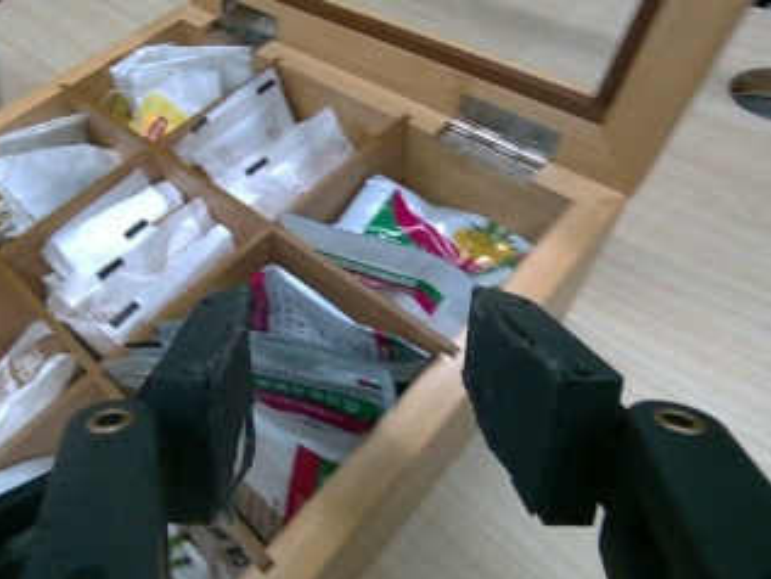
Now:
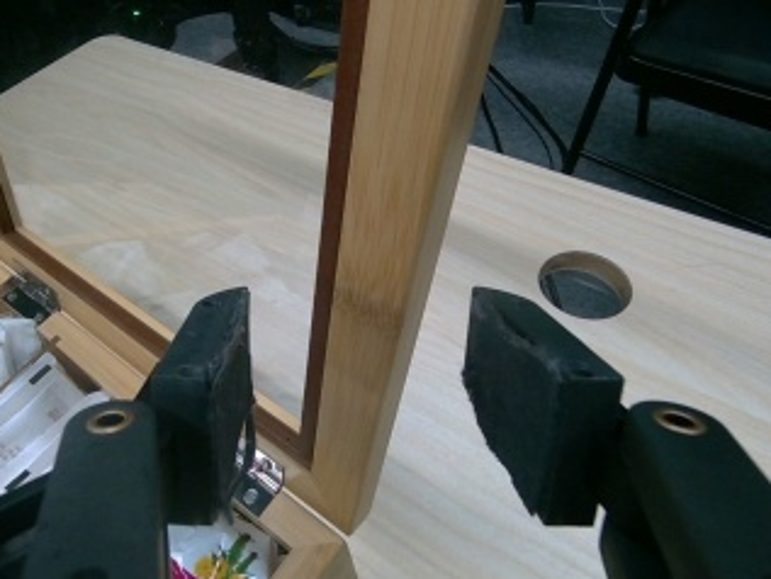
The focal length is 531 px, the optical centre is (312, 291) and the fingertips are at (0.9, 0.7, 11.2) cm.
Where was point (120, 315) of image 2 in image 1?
[360, 20]
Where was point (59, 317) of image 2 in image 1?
[277, 45]
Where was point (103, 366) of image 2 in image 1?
[335, 77]
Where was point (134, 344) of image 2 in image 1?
[380, 45]
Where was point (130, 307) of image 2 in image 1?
[374, 14]
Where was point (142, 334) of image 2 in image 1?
[392, 34]
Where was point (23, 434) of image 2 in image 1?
[242, 146]
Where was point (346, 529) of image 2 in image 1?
[626, 188]
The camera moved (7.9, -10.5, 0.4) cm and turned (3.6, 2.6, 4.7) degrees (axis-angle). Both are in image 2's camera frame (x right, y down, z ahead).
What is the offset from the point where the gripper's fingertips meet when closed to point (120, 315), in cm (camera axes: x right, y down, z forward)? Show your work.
Same point in image 1: (360, 20)
Lens distortion: small
With the camera's turn undone = (360, 20) rotated by (-3.6, -2.6, -4.7) degrees = (314, 59)
Disparity in y = 59 - 315 = -256 px
Pixels from centre = 59 - 291 = -232 px
Depth = (focal length * move down - pixels from centre * move ahead) / disparity = (531 * (-10.5) - (-232) * 0.4) / (-256) = (-5575.5 - (-92.8)) / (-256) = -5482.7 / (-256) = 21.4 cm
Right of the camera = (x - centre x) * depth / focal length = (120 - 312) * 21.4 / 531 = -7.7 cm
Down from the camera = (y - centre y) * depth / focal length = (315 - 291) * 21.4 / 531 = 1.0 cm
Offset = (right, down, depth) - fingertips = (-7.7, 1.0, 21.4) - (0.9, 0.7, 11.2) = (-8.6, 0.3, 10.2) cm
Is that point where the fingertips would close? no
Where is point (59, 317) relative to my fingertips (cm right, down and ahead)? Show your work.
Same point in image 1: (277, 45)
Lens distortion: small
With the camera's turn undone = (277, 45) rotated by (-3.6, -2.6, -4.7) degrees = (236, 88)
Disparity in y = 88 - 317 = -229 px
Pixels from centre = 88 - 291 = -203 px
Depth = (focal length * move down - pixels from centre * move ahead) / disparity = (531 * (-10.5) - (-203) * 0.4) / (-229) = (-5575.5 - (-81.2)) / (-229) = -5494.3 / (-229) = 24.0 cm
Right of the camera = (x - centre x) * depth / focal length = (59 - 312) * 24.0 / 531 = -11.4 cm
Down from the camera = (y - centre y) * depth / focal length = (317 - 291) * 24.0 / 531 = 1.2 cm
Offset = (right, down, depth) - fingertips = (-11.4, 1.2, 24.0) - (0.9, 0.7, 11.2) = (-12.3, 0.5, 12.8) cm
Is that point where the fingertips would close? no
